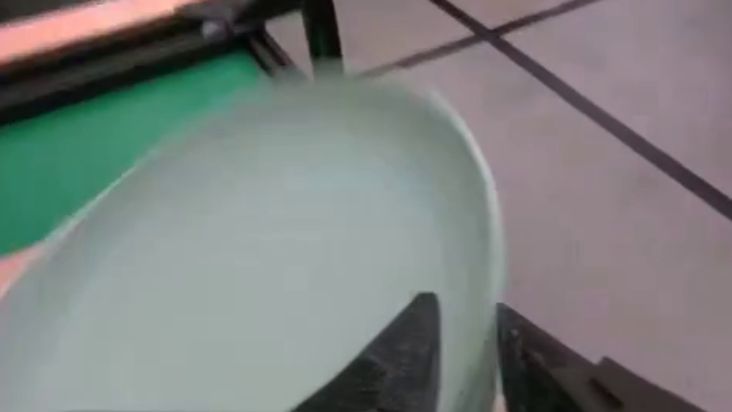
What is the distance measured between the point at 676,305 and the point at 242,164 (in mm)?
1207

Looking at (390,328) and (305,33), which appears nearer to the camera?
(390,328)

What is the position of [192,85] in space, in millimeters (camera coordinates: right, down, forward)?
(-140, -98, 428)

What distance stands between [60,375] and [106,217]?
0.203 ft

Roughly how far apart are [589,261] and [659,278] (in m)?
0.168

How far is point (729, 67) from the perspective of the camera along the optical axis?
1.673 metres

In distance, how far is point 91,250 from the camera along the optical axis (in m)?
0.211

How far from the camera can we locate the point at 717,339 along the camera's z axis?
3.434ft

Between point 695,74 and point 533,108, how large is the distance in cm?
61.5

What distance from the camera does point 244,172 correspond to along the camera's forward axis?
0.708ft

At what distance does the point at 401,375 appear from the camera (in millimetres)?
68

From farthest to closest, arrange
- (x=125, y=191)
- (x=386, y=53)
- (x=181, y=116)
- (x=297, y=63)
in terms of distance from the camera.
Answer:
(x=386, y=53) → (x=297, y=63) → (x=181, y=116) → (x=125, y=191)

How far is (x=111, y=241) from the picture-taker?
213mm

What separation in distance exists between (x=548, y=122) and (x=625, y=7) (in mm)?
829

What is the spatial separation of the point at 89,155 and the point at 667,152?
1516mm

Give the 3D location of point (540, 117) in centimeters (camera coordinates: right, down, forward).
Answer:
(55.8, -28.1, 157.8)

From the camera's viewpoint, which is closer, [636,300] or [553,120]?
[636,300]

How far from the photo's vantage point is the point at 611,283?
1.161 m

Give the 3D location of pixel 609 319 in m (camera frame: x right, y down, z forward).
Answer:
(0.557, 0.259, 1.103)

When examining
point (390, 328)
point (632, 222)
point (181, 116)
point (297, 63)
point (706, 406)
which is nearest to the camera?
point (390, 328)

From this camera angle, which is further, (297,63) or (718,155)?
(718,155)

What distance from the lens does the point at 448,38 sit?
6.209 ft

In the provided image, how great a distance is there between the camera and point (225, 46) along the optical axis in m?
0.449
